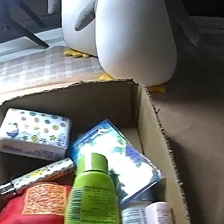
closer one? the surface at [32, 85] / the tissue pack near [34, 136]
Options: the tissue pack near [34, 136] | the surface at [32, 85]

the tissue pack near [34, 136]

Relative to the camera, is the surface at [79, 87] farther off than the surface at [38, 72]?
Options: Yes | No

No

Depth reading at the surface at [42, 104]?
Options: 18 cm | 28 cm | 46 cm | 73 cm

28 cm

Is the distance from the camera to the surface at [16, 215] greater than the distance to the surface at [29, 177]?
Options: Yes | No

No

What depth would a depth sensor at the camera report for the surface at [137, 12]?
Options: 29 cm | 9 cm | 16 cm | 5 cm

29 cm

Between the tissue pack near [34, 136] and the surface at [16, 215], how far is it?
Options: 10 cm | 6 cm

10 cm

